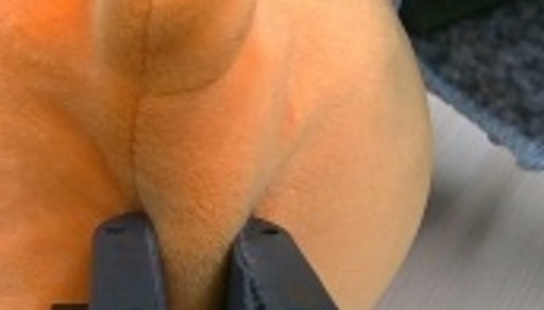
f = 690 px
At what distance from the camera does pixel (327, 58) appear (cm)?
10.4 cm

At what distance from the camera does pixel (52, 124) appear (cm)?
9.2 cm

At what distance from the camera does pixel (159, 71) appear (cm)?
8.8 cm

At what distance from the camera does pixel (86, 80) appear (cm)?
8.9 cm

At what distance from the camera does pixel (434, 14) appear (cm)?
17.2 cm

